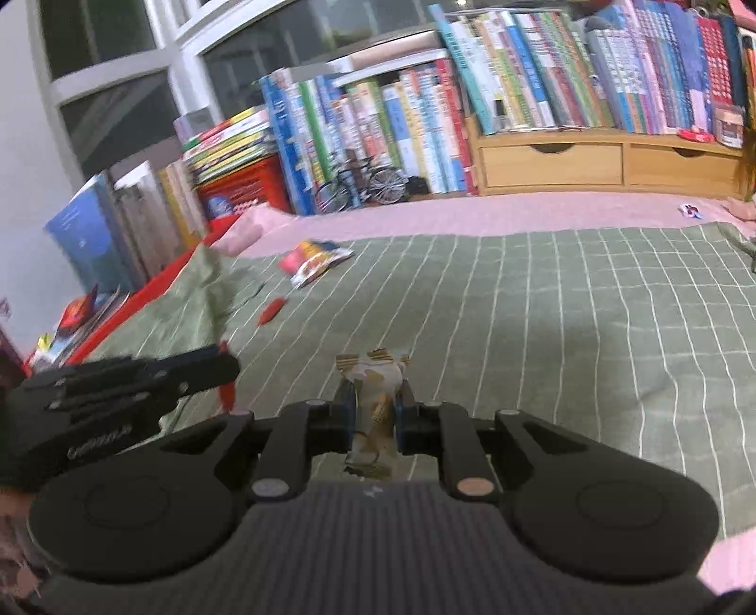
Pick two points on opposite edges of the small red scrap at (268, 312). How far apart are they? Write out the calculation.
True size ≈ 4.7 cm
Edges: (256, 325), (285, 297)
Size in the image = √((285 - 256)² + (325 - 297)²) = 40 px
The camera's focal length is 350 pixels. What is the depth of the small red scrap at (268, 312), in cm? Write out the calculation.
Depth = focal length · true size / size in the image = 350 · 4.7 / 40 = 41.1 cm
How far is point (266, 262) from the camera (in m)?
0.527
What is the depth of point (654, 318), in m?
0.222
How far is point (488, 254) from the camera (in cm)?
37.1
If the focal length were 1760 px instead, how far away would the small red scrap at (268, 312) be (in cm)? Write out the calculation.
Depth = focal length · true size / size in the image = 1760 · 4.7 / 40 = 206.8 cm
